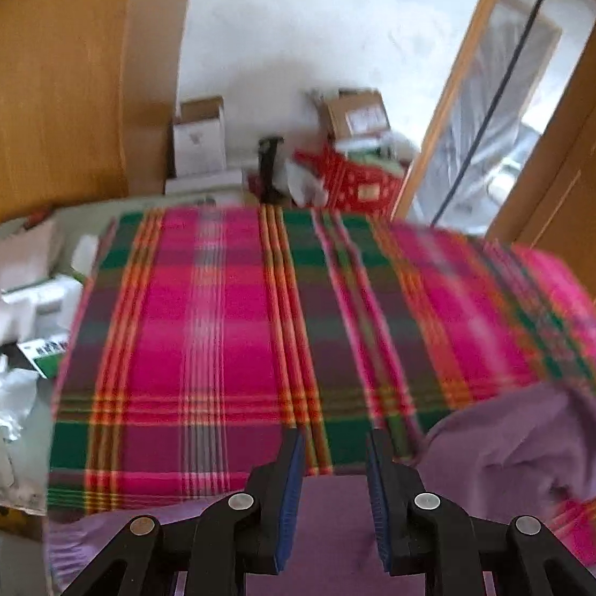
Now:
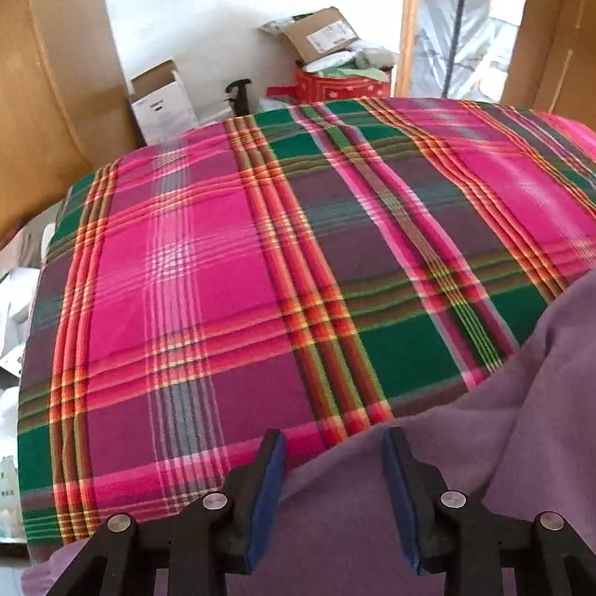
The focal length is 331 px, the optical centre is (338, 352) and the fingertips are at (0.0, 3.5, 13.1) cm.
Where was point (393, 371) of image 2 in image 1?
[341, 451]
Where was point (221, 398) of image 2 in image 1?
[230, 444]
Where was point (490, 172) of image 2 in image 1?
[450, 311]
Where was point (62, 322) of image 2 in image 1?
[108, 347]
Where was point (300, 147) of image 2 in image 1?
[312, 257]
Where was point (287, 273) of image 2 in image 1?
[285, 367]
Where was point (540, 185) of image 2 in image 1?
[488, 325]
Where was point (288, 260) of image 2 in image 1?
[287, 357]
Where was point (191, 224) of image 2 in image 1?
[223, 304]
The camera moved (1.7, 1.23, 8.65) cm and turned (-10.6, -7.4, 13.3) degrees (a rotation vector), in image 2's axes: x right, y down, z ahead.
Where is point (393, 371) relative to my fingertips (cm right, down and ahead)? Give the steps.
In image 1: (341, 451)
Lens distortion: small
Without the rotation = (341, 451) rotated by (10.6, 7.4, -13.3) degrees = (398, 380)
Parallax in y = 380 - 371 = 9 px, too small to triangulate
Depth ≈ 14.3 cm
Right of the camera = (x - centre x) × depth / focal length = (393 - 338) × 14.3 / 331 = 2.4 cm
Down from the camera = (y - centre y) × depth / focal length = (371 - 352) × 14.3 / 331 = 0.8 cm
From the fingertips = (right, down, depth) - fingertips = (2.4, 0.8, 14.3) - (0.0, 3.5, 13.1) = (2.4, -2.7, 1.2) cm
Between the fingers? no
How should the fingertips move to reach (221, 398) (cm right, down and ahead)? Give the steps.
In image 1: (230, 444)
Lens distortion: small
Without the rotation = (230, 444) rotated by (10.6, 7.4, -13.3) degrees = (294, 395)
Parallax in x = 294 - 221 = 73 px
Pixels from centre = 294 - 338 = -44 px
Depth = (focal length × move right - pixels from centre × move ahead) / parallax = (331 × 1.7 - (-44) × 8.65) / 73 = (562.7 - (-380.6)) / 73 = 943.3 / 73 = 12.9 cm
Right of the camera ≈ -4.8 cm
Down from the camera ≈ 1.9 cm
From the fingertips = (right, down, depth) - fingertips = (-4.8, 1.9, 12.9) - (0.0, 3.5, 13.1) = (-4.8, -1.6, -0.2) cm
Between the fingers? maybe
